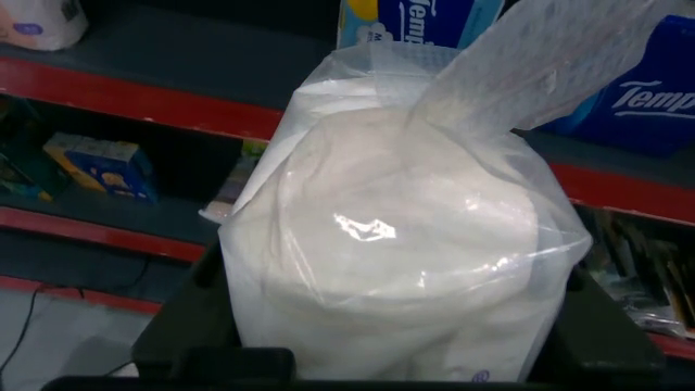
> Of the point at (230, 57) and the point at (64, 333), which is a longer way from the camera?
I'd go with the point at (64, 333).
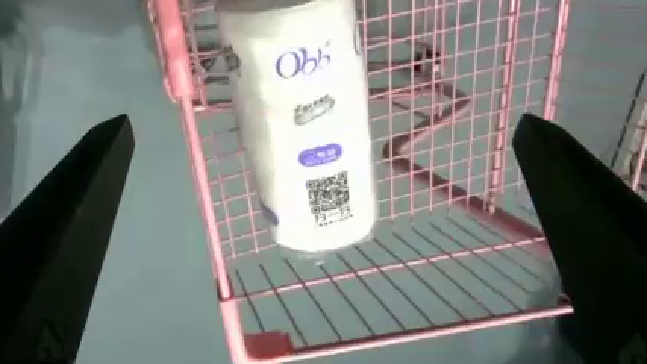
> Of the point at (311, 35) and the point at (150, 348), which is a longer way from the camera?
I'd go with the point at (150, 348).
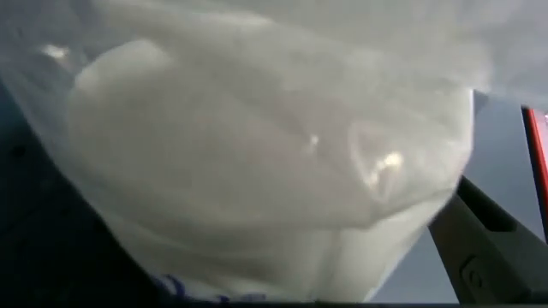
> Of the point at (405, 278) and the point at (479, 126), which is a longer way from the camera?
I'd go with the point at (479, 126).
